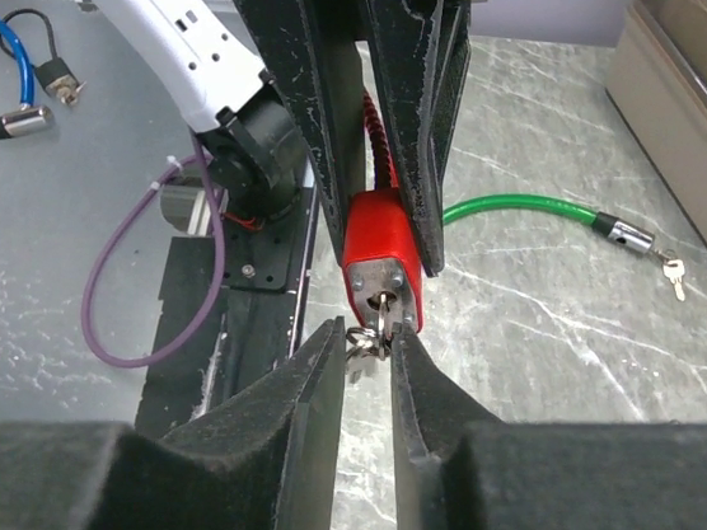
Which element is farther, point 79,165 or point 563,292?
point 79,165

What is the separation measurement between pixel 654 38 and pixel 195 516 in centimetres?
60.3

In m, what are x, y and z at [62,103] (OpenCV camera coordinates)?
(-0.314, -0.175, 0.614)

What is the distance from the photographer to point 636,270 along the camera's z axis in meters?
0.53

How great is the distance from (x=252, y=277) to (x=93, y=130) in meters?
0.25

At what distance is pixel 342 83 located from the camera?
0.15 m

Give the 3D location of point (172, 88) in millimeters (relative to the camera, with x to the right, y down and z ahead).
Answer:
(-133, -130, 413)

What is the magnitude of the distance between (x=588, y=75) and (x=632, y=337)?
0.32 metres

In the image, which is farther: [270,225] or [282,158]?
[270,225]

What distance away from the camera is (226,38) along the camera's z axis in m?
0.41

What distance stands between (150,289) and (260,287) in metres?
0.10

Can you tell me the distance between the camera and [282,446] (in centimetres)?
7.2

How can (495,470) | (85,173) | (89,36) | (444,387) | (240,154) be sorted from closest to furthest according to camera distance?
(495,470)
(444,387)
(240,154)
(85,173)
(89,36)

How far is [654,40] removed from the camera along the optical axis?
0.51 m

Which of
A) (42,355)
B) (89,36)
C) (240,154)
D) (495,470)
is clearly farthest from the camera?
(89,36)

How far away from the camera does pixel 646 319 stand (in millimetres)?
503

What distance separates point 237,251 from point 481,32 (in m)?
0.42

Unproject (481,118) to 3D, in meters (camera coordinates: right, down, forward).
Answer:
(0.142, -0.162, 0.606)

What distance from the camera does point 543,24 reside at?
0.66 meters

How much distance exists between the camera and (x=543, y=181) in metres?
0.57

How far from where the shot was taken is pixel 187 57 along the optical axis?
0.39m

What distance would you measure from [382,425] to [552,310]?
0.630ft

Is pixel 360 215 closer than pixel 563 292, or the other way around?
pixel 360 215
